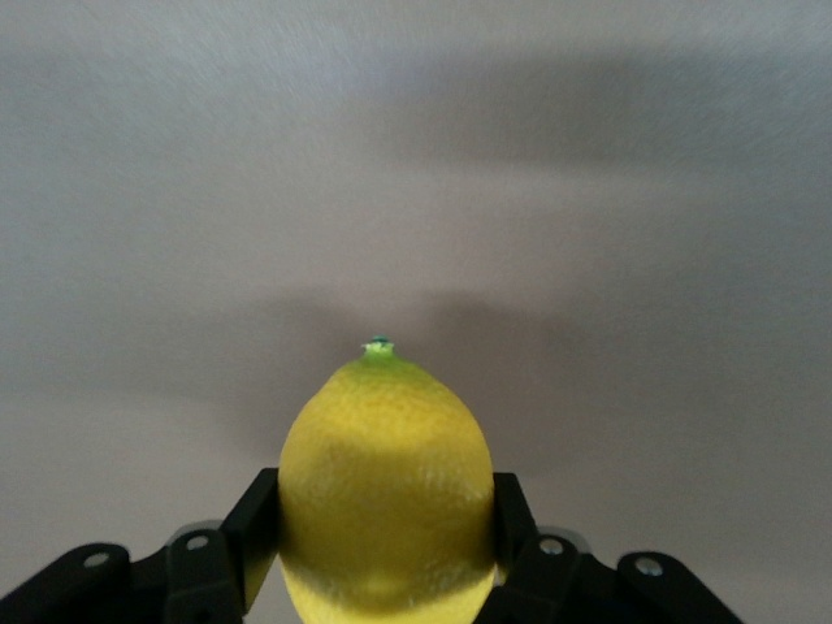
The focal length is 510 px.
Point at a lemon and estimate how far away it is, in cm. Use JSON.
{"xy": [385, 481], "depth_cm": 12.5}
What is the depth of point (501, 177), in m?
0.153
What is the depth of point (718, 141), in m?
0.144
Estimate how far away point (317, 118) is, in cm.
14.8
